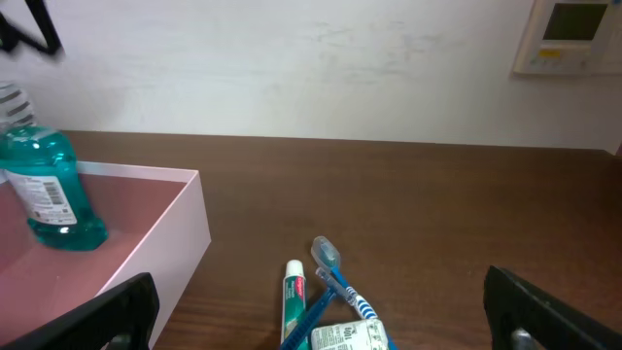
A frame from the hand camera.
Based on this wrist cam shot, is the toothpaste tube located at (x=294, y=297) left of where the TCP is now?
yes
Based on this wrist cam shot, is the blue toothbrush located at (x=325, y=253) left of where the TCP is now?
no
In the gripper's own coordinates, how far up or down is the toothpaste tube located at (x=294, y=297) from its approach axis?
14 cm down
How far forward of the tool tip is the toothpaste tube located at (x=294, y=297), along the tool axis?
13 cm
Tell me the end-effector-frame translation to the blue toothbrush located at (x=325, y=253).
2 cm right; 14 cm down; 19 cm forward
